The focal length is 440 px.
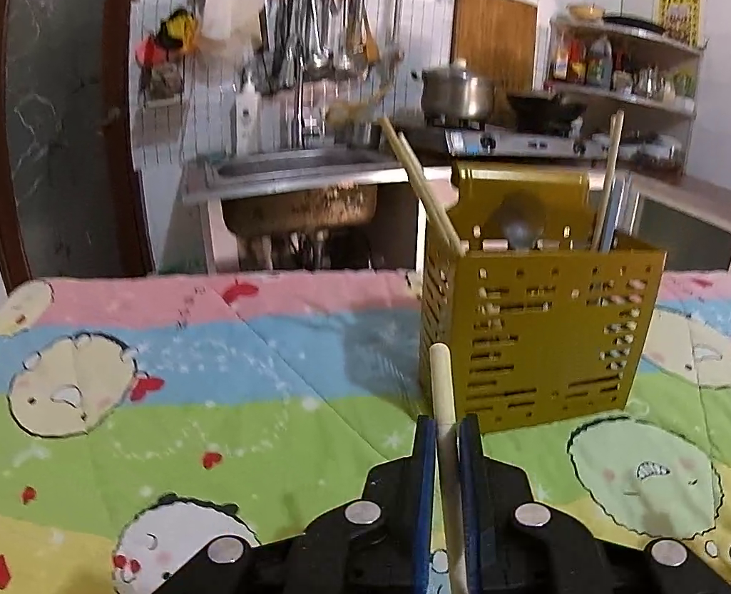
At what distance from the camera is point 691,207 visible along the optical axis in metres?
1.197

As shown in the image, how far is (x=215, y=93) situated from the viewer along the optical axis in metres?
1.341

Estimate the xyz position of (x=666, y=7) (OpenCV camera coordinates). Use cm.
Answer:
(140.7, -151.7, 147.0)

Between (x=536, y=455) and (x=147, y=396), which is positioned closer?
(x=536, y=455)

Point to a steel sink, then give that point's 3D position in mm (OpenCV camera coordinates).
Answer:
(296, 182), at (-168, -266, 1007)

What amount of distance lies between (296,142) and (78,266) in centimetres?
92.9

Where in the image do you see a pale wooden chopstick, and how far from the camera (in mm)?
(441,381), 129 mm

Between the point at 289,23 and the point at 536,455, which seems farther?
the point at 289,23

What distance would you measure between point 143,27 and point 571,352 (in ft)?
5.130

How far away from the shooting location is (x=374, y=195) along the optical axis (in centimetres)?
121.5

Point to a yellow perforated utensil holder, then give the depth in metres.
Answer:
(539, 338), 0.254 metres

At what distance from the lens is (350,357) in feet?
1.166

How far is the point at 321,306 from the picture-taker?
16.70 inches

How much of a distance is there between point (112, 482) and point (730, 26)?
2.430 metres

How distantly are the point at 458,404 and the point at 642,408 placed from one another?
6.12 inches

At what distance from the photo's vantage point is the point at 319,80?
1.392m

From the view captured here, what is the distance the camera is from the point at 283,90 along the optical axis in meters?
1.370

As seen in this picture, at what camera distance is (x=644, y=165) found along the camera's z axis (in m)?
1.604

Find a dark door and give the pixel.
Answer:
[61,117]

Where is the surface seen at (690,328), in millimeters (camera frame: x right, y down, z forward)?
(340, 30, 373)

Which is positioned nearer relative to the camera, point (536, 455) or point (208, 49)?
point (536, 455)
